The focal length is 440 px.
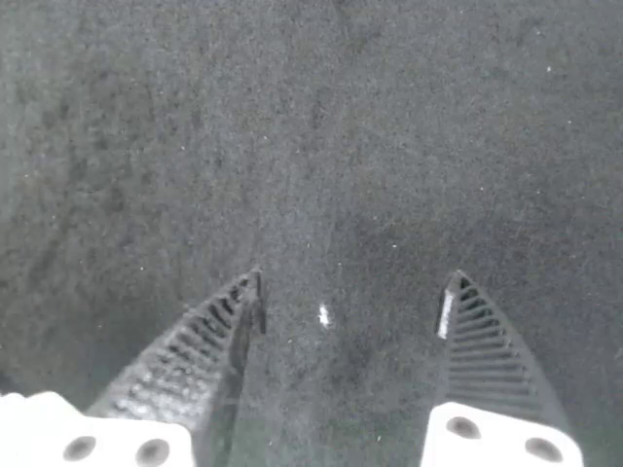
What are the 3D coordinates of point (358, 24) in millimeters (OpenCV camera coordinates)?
(20, -76, 166)

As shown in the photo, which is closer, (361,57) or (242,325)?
(242,325)

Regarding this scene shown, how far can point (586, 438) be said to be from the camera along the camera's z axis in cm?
14.3

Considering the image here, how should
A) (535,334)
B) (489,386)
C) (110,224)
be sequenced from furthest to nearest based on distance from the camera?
(110,224) → (535,334) → (489,386)

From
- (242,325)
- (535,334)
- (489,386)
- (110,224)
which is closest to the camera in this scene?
(489,386)

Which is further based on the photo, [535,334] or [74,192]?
[74,192]

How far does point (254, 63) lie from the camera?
170 millimetres

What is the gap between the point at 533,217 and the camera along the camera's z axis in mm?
152

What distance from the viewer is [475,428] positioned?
0.08 m

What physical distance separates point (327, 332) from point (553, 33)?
13.3 centimetres

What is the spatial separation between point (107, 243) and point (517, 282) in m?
0.15

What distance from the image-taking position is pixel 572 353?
146 mm

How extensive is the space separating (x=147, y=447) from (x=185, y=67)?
14.1 cm

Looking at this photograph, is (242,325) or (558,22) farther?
(558,22)

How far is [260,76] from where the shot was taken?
0.17 meters

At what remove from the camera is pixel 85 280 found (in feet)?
0.56

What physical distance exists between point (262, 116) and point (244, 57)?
0.02 metres

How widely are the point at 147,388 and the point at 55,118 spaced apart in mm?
137

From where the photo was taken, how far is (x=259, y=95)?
16.8 cm

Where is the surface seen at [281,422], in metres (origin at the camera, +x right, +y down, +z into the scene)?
(-0.008, 0.069, 0.156)

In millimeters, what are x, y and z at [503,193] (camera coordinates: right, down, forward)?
(69, -12, 154)

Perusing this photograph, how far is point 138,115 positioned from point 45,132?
3.9cm

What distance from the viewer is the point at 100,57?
17.7 centimetres
